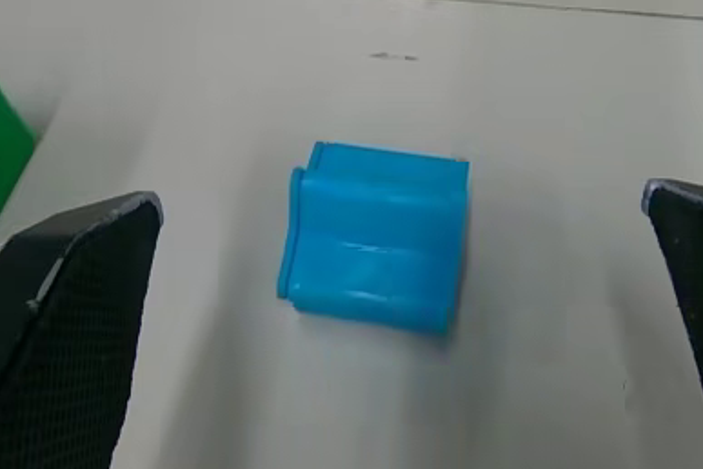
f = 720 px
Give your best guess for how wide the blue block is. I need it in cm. 3.2 cm
